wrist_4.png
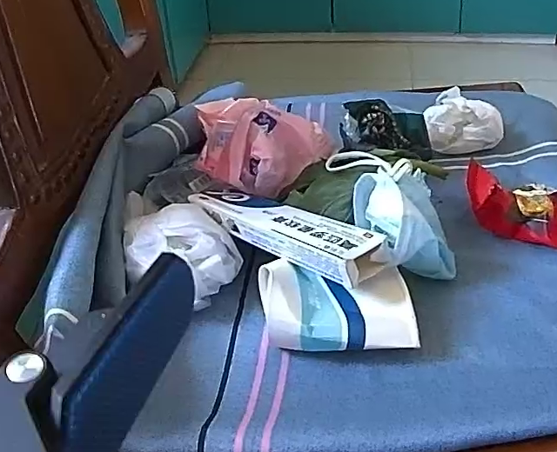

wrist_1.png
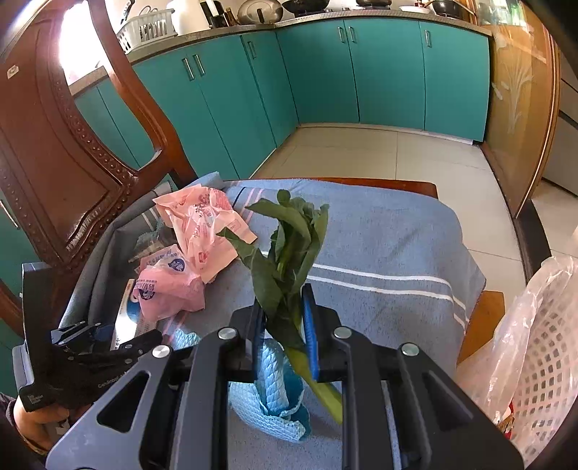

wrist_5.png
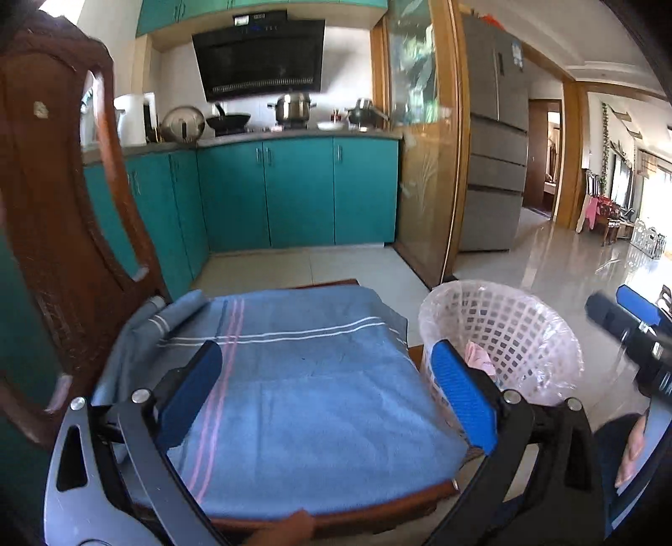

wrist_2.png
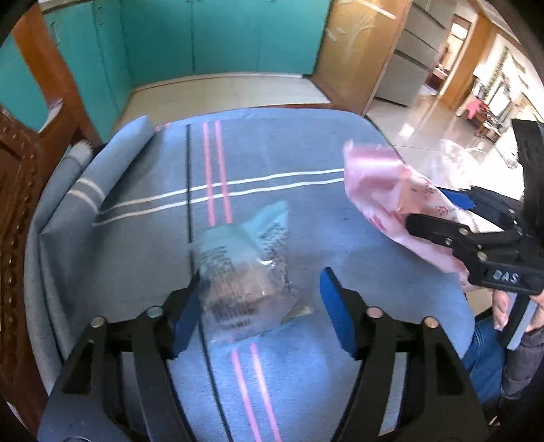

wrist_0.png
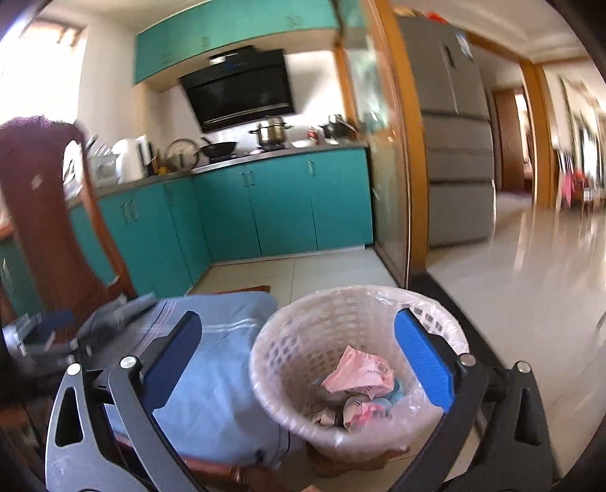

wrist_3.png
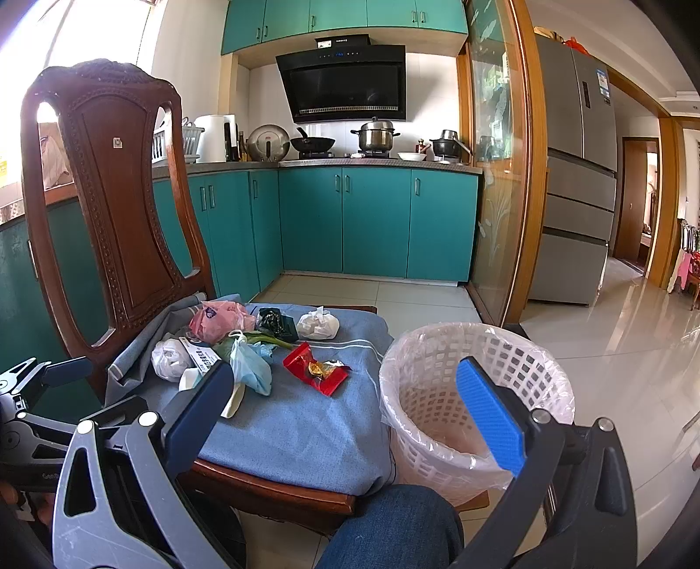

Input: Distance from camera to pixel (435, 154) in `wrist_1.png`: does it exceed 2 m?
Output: no
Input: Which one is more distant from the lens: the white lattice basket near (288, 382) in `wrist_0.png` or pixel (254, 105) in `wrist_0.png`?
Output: pixel (254, 105) in `wrist_0.png`
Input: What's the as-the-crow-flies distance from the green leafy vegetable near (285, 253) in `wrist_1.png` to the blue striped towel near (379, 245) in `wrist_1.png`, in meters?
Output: 0.118 m
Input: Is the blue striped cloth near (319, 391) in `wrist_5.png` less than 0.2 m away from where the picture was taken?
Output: no
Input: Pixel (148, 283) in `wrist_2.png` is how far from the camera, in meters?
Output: 0.122 m
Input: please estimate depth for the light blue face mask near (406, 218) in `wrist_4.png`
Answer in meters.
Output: 0.310 m
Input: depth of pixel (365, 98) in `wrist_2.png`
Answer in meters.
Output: 0.853 m
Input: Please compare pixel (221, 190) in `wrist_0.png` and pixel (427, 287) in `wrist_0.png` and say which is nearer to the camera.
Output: pixel (427, 287) in `wrist_0.png`
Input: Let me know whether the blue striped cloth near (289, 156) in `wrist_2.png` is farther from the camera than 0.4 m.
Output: no
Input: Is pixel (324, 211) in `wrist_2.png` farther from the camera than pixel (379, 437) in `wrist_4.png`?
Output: no
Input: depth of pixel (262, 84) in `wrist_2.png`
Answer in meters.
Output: 1.107 m
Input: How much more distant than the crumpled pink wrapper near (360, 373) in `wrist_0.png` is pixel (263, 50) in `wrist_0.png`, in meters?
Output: 1.093 m
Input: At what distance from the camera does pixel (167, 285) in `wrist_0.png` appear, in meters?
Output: 1.156 m
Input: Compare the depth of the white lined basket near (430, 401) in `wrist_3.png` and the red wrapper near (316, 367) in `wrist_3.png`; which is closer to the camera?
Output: the red wrapper
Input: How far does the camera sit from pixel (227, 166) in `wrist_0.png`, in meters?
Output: 1.502 m
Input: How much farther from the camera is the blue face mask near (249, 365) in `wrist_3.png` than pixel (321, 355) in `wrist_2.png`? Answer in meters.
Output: 0.198 m
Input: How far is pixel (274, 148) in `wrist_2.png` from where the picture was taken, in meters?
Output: 0.188 m
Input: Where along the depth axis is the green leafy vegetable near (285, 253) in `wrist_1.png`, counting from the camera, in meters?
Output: 0.109 m
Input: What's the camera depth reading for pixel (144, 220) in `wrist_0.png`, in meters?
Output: 0.996 m
